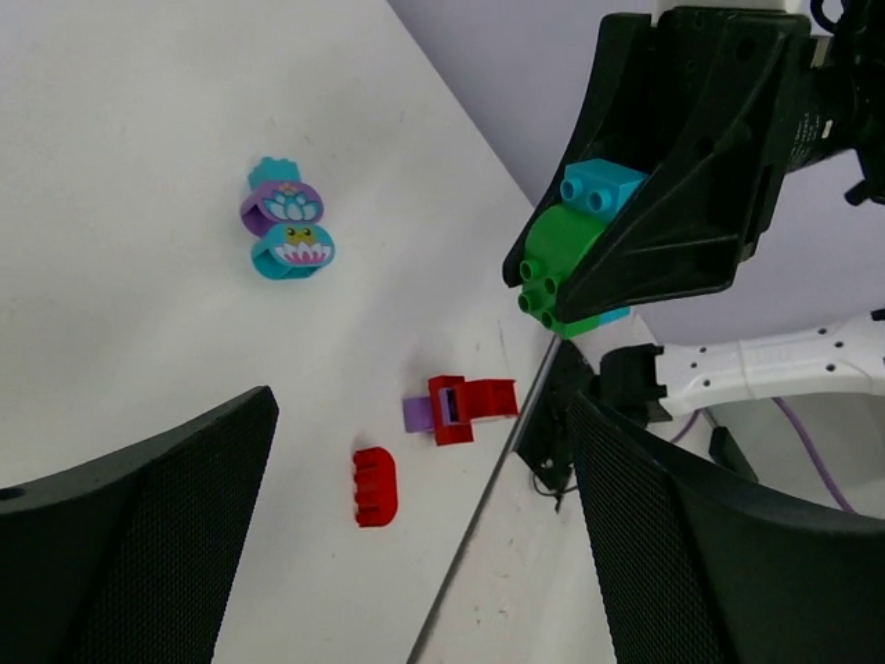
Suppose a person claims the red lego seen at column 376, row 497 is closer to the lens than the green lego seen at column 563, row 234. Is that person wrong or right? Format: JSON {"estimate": "wrong"}
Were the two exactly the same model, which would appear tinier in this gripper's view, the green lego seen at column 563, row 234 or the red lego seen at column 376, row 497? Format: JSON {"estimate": "the red lego"}
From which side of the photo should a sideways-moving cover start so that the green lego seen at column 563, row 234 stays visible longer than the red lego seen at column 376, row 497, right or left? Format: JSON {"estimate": "left"}
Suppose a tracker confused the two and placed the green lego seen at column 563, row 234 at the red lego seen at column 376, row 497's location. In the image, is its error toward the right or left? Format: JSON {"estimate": "left"}
